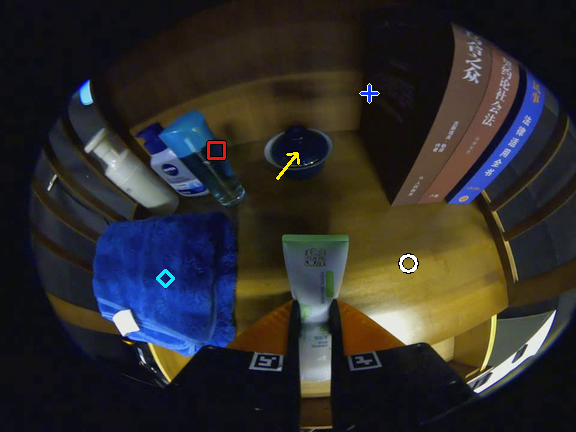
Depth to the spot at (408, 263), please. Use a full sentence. Measured from the camera, the spot at (408, 263) is 16.7 centimeters away.
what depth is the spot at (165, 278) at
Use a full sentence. The distance from the camera to the spot at (165, 278) is 13.9 centimeters.
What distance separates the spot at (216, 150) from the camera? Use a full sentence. Relative to the camera, the spot at (216, 150) sits at a depth of 16.9 centimeters.
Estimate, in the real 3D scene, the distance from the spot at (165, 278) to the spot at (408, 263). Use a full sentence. A straight line from the spot at (165, 278) to the spot at (408, 263) would be 23.2 centimeters long.
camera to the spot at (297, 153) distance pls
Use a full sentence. From the viewpoint of this photo, the spot at (297, 153) is 19.7 centimeters away.
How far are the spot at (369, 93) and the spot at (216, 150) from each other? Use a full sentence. In the real scene, the spot at (369, 93) and the spot at (216, 150) are separated by 19.1 centimeters, point to point.
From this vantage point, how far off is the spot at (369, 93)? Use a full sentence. The photo places the spot at (369, 93) at a depth of 17.9 centimeters.
